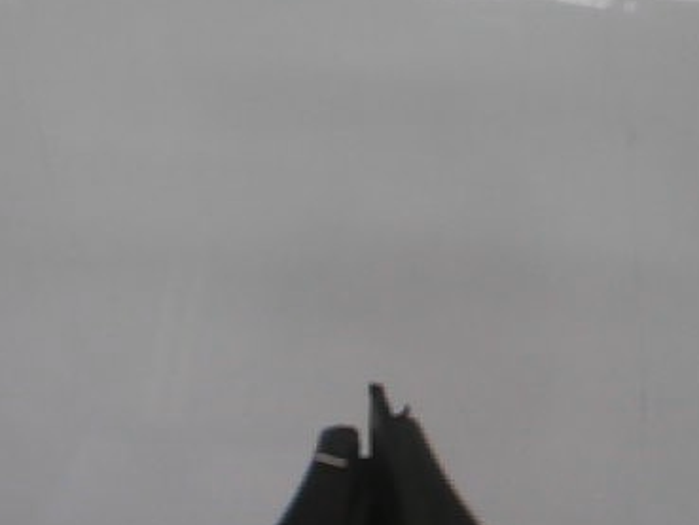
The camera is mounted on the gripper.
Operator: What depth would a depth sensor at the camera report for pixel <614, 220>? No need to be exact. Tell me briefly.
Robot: Its depth is about 37 centimetres.
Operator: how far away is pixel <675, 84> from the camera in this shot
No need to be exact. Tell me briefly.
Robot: It's roughly 36 centimetres from the lens.
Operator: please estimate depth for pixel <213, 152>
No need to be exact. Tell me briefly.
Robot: The depth is 39 centimetres.
